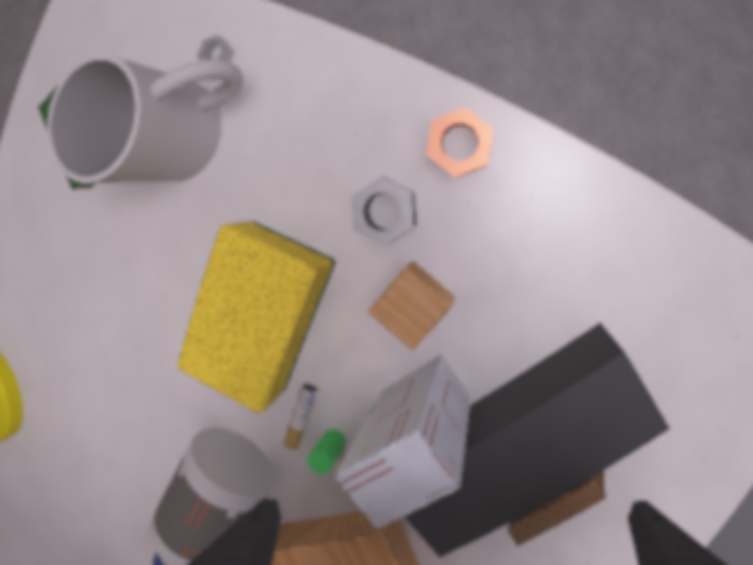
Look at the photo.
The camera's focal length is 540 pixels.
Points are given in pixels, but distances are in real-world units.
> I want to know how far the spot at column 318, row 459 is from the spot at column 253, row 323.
88 mm
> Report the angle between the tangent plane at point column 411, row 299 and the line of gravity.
90 degrees
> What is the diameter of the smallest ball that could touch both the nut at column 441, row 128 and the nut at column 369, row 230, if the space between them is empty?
20 mm
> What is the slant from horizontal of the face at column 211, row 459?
89 degrees
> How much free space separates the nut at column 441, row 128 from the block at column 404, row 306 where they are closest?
52 mm
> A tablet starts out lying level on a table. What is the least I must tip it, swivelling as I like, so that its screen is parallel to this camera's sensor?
15 degrees
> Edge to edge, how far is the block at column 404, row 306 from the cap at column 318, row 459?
81 mm
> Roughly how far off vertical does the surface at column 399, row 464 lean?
90 degrees
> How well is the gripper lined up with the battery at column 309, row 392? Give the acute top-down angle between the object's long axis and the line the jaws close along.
69 degrees
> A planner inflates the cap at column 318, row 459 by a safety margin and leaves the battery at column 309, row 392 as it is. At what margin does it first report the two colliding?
12 mm
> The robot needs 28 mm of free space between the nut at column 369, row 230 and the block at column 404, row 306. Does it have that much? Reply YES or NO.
NO
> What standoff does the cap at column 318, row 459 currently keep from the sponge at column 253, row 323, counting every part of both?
36 mm
